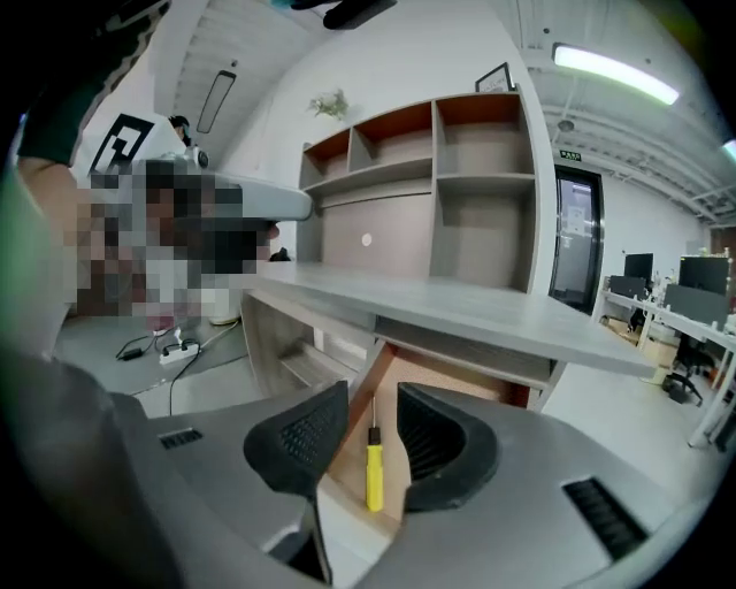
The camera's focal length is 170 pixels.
**Please tell me the depth of the surface at (360,150) as seen from the camera. [metres]**
0.560 meters

**I'd like to know which is nearer the camera: the surface at (274,334) or the surface at (441,253).**
the surface at (441,253)

**I'm trying to figure out if the surface at (420,229) or the surface at (315,345) is closer to the camera. Which?**
the surface at (420,229)

**How far away from the viewer does the surface at (429,245) sit, in metres?**
0.443 meters

**From the camera, how far is the surface at (236,199), in metres?**
0.085 meters

**How far is the surface at (315,345) from the surface at (274,334), in metres?**
0.271 meters

**how far away is the surface at (236,199) from the surface at (360,150)
[metres]**
0.698 meters

